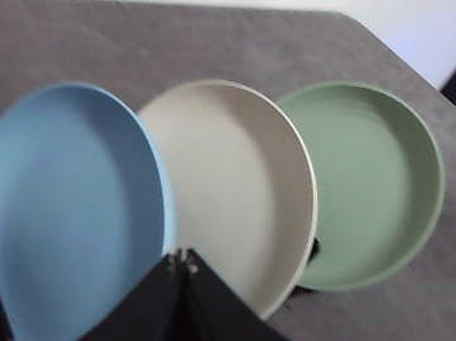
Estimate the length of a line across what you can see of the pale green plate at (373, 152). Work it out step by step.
True size ≈ 18.5 cm
Edge pixels: (355, 83), (377, 280)
Apparent size = √((377 - 355)² + (280 - 83)²) = 198 px
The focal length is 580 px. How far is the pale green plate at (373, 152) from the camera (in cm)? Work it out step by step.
Depth = focal length · true size / apparent size = 580 · 18.5 / 198 = 54.2 cm
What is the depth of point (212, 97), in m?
0.463
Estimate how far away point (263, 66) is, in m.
0.877
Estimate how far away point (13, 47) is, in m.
0.689
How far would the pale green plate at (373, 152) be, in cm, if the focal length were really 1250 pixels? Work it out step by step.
Depth = focal length · true size / apparent size = 1250 · 18.5 / 198 = 116.8 cm
